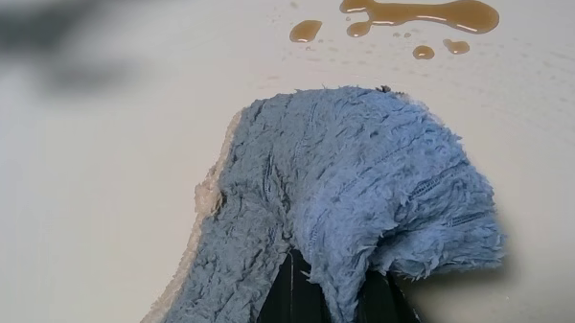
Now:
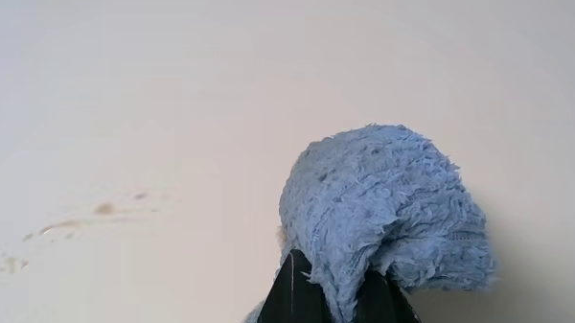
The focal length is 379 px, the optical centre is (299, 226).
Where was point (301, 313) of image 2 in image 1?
on the gripper
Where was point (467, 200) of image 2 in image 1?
moved
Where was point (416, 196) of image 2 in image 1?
moved
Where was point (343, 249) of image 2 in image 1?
moved
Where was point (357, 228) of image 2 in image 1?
moved
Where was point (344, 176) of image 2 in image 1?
moved
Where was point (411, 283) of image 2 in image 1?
on the gripper
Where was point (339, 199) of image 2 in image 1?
moved
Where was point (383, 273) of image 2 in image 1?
on the gripper
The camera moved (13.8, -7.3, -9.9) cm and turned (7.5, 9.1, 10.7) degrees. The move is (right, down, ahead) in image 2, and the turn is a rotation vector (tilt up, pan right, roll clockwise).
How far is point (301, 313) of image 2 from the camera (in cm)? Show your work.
Match in image 1: it moves with the camera, so can't triangulate
Depth ≈ 8.8 cm
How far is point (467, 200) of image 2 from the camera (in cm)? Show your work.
Match in image 1: it moved, so can't triangulate
Depth ≈ 10.4 cm
